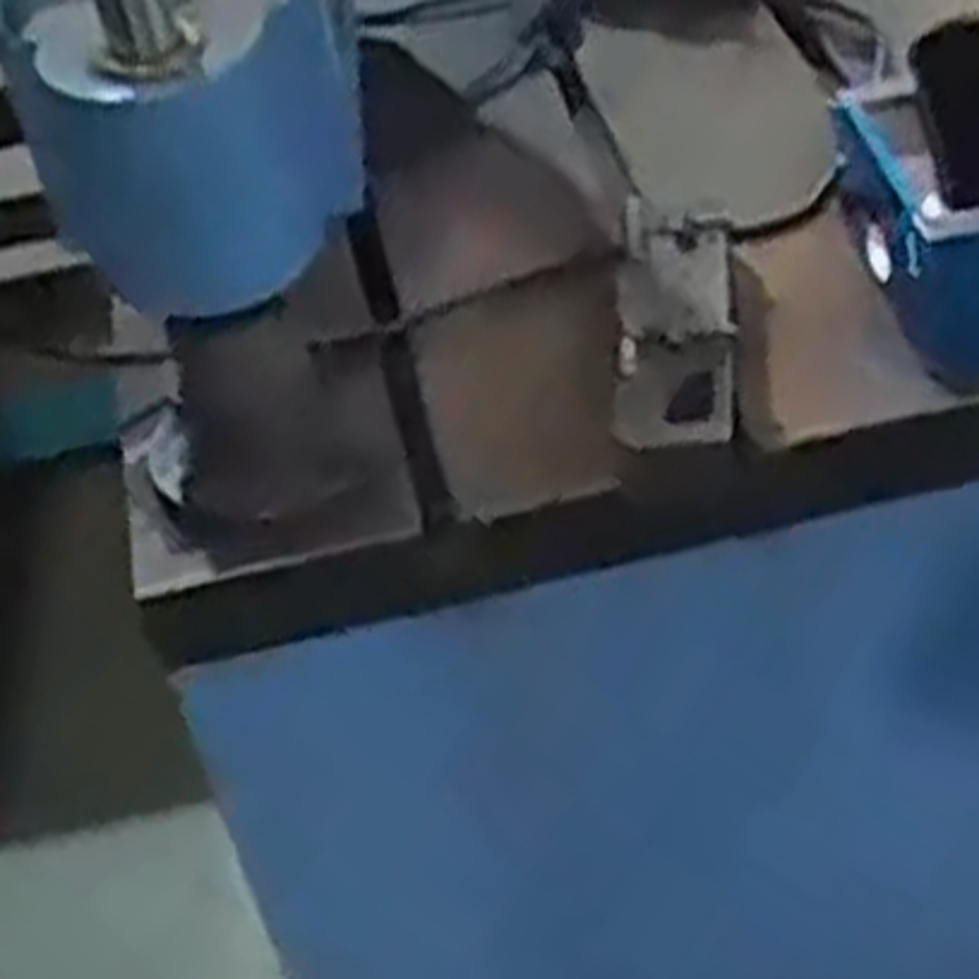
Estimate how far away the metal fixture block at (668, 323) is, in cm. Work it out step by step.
Edges: (639, 195), (636, 450)
Real size ≈ 12.9 cm
Size in the image = sqrt((639 - 636)^2 + (450 - 195)^2) = 255 px
Focal length ≈ 1850 px
Distance = focal length * real size / size in the image = 1850 * 12.9 / 255 = 93.6 cm
